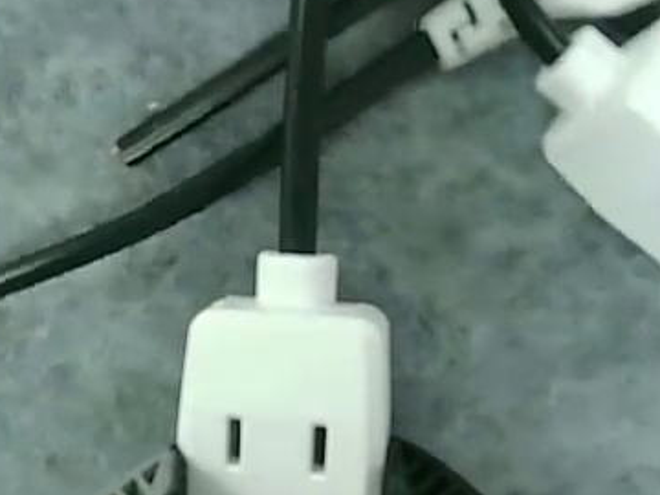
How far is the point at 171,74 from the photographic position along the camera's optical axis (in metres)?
0.118

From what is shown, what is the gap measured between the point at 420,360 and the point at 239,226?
0.035m

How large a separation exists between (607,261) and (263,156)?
54 millimetres

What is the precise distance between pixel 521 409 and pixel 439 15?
0.200 ft

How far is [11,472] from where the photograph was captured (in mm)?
130

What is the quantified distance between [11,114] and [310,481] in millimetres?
66

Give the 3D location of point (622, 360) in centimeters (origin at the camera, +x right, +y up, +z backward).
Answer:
(4.5, -1.8, -13.2)

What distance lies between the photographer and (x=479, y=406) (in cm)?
13.2

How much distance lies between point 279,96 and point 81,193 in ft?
0.105

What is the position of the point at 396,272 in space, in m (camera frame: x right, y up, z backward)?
(0.010, -0.004, -0.127)

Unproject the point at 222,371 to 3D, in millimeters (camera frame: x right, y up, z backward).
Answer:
(-15, -17, -113)

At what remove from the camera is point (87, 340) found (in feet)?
0.415

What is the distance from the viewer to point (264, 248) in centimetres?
12.7

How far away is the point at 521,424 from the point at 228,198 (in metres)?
0.059

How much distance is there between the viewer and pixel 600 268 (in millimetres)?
128

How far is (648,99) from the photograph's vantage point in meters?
0.102

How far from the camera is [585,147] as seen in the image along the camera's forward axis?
11.6cm

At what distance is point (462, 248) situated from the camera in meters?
0.126
